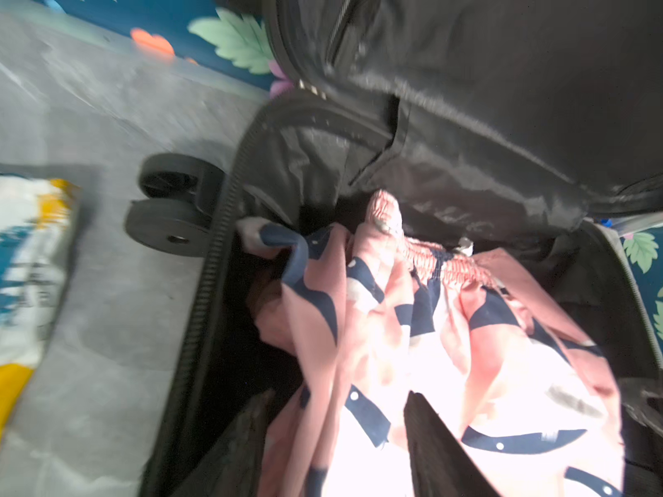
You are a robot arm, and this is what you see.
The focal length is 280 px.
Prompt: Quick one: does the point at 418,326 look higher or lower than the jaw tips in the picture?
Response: higher

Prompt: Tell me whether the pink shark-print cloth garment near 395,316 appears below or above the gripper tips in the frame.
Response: above

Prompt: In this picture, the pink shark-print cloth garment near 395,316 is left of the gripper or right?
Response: right

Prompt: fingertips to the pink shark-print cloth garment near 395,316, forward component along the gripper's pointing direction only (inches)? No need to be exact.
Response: 2 in

